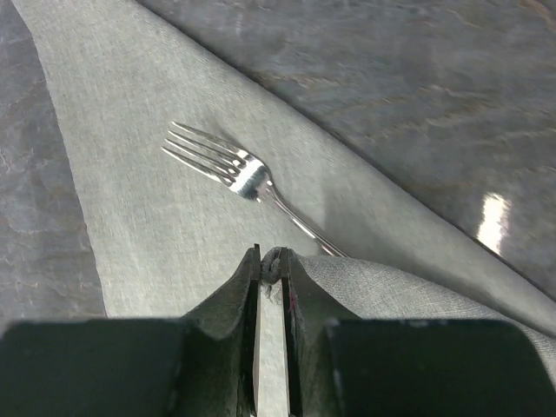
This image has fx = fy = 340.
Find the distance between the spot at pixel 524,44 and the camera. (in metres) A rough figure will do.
0.15 metres

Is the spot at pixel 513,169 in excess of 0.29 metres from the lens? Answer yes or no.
No

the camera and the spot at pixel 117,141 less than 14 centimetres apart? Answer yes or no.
No

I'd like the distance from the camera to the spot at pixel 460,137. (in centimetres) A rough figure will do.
16 centimetres

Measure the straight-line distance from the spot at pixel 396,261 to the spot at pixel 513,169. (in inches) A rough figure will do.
3 inches

